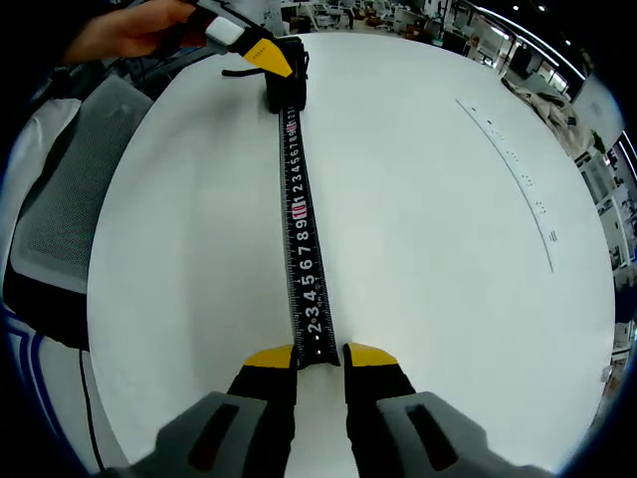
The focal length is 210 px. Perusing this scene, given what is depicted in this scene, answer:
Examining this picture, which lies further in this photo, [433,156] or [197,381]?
[433,156]

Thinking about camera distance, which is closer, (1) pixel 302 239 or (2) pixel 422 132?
(1) pixel 302 239

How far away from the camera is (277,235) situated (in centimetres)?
15.3

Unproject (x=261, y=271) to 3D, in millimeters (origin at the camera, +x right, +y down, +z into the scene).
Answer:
(-43, 18, 144)

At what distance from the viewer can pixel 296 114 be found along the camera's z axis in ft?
0.621

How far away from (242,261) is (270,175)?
77 millimetres

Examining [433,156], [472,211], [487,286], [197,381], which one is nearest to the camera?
[197,381]

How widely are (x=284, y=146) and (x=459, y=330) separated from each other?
0.212 m

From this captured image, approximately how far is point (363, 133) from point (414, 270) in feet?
0.462

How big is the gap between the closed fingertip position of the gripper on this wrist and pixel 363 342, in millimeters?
23

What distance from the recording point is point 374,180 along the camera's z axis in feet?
0.552

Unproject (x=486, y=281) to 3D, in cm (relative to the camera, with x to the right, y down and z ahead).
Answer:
(13.8, 3.0, 13.7)

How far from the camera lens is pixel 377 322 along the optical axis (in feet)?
0.429

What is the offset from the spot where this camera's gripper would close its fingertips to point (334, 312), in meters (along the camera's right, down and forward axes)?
(0.004, -0.018, 0.008)

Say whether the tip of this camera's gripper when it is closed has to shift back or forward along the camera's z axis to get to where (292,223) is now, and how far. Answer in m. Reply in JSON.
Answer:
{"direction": "forward", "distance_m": 0.021}

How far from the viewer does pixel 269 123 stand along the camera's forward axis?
0.650ft

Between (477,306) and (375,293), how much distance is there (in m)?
0.089

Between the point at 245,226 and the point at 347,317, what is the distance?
0.101 metres

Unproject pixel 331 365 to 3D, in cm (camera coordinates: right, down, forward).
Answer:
(0.6, 7.8, 12.1)

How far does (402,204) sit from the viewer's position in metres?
0.160

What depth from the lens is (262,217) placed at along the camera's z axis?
0.518 ft

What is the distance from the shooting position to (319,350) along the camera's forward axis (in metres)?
0.109

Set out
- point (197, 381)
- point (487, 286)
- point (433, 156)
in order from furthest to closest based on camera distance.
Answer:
1. point (433, 156)
2. point (487, 286)
3. point (197, 381)

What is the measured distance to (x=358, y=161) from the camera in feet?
0.576

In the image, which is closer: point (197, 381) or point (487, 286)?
point (197, 381)

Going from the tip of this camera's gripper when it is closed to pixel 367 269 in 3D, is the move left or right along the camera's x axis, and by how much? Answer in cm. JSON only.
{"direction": "right", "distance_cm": 2.7}

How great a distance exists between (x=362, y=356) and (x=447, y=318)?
85 mm
